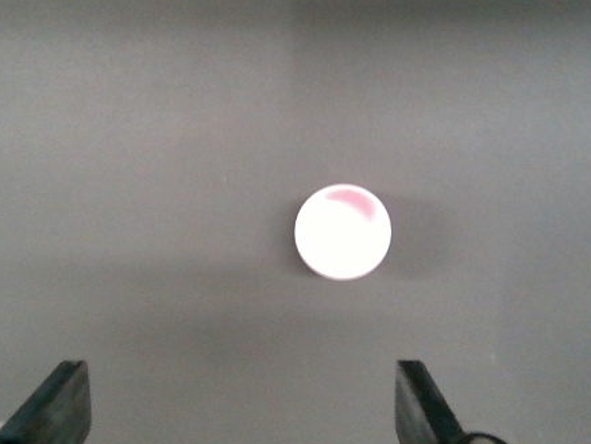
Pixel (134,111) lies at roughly 20.1 inches from the camera.
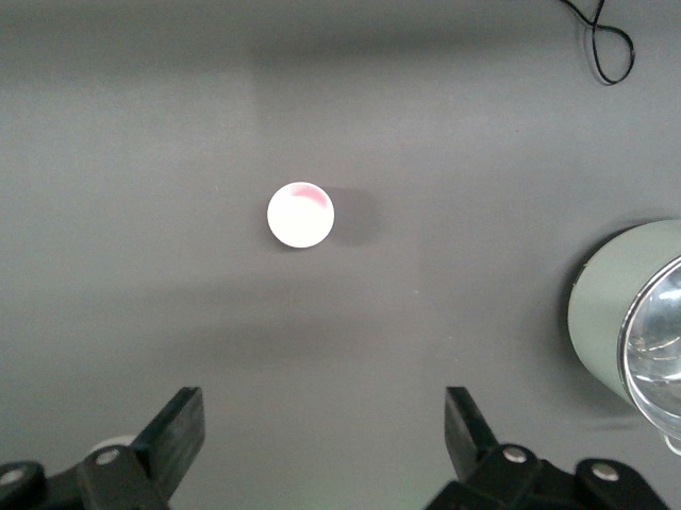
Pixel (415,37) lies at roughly 20.1 inches from the camera.
